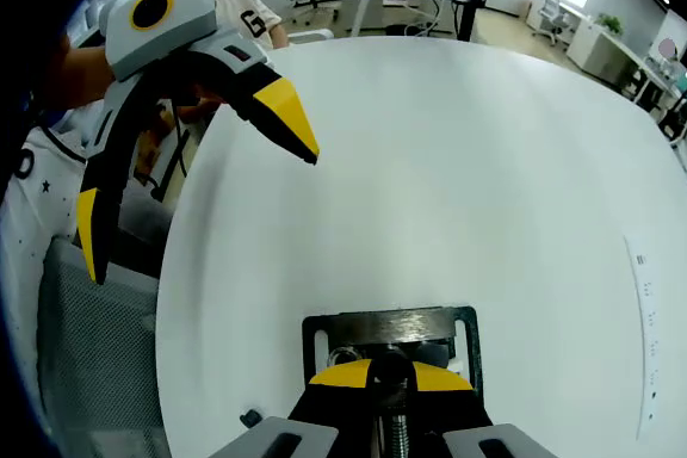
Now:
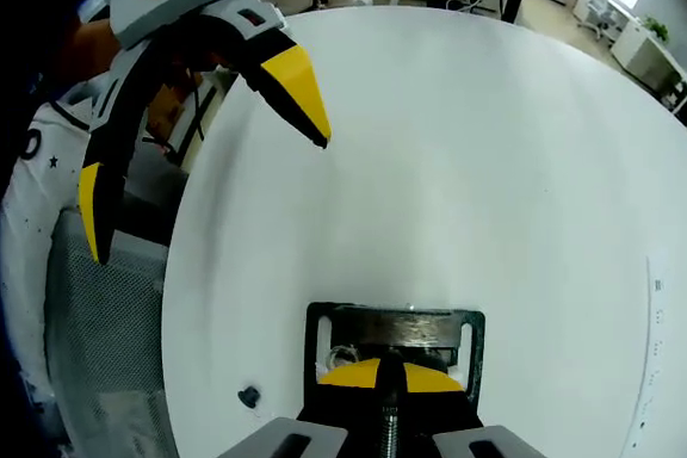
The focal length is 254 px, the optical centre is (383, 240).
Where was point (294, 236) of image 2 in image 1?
[282, 255]
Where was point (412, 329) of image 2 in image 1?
[407, 325]
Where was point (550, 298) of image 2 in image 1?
[537, 287]
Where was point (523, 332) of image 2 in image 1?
[515, 322]
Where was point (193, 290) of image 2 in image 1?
[185, 317]
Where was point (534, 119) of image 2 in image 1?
[499, 126]
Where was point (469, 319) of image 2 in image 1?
[460, 314]
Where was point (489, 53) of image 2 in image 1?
[451, 71]
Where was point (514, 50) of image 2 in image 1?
[474, 66]
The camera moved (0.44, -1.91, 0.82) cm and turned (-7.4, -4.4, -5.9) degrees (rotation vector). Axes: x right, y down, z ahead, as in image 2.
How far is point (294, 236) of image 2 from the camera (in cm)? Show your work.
Match in image 1: (282, 255)
Lens distortion: small
Without the rotation = (282, 255) rotated by (7.4, 4.4, 5.9) degrees = (304, 213)
Parallax in y = 213 - 236 = -23 px
Pixels from centre = 213 - 240 = -27 px
Depth = (focal length * move down - pixels from centre * move ahead) / parallax = (254 * (-1.91) - (-27) * 0.82) / (-23) = (-485.14 - (-22.14)) / (-23) = -463 / (-23) = 20.1 cm
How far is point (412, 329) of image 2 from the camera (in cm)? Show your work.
Match in image 1: (407, 325)
Lens distortion: small
Without the rotation = (407, 325) rotated by (7.4, 4.4, 5.9) degrees = (419, 293)
Parallax in y = 293 - 329 = -36 px
Pixels from centre = 293 - 240 = 53 px
Depth = (focal length * move down - pixels from centre * move ahead) / parallax = (254 * (-1.91) - 53 * 0.82) / (-36) = (-485.14 - 43.46) / (-36) = -528.6 / (-36) = 14.7 cm
